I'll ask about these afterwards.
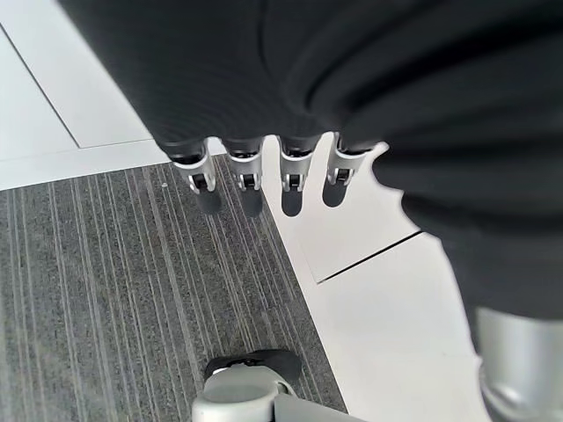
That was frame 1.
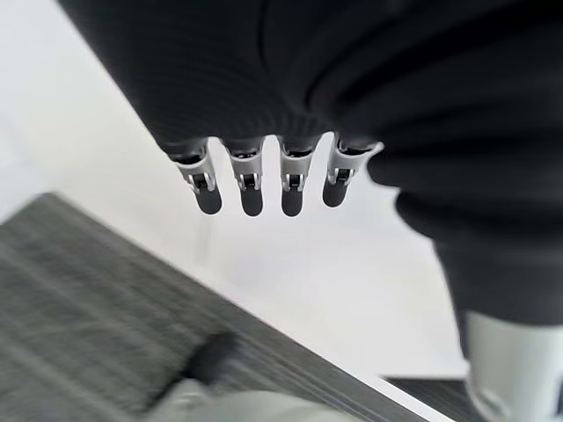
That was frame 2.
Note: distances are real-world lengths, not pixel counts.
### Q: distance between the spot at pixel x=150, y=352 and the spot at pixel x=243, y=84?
57.1 cm.

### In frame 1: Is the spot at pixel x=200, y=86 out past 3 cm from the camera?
Yes.

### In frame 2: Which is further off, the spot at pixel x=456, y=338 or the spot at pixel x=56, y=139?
The spot at pixel x=56, y=139.

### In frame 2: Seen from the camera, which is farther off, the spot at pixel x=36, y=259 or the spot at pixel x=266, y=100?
The spot at pixel x=36, y=259.

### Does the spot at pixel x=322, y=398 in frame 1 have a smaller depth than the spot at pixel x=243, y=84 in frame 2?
No.

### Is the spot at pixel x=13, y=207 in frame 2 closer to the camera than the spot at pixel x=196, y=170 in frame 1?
No.

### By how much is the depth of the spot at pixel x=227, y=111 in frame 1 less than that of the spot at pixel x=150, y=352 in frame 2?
43.7 cm.

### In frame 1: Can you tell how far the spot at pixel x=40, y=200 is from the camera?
54.9 cm.

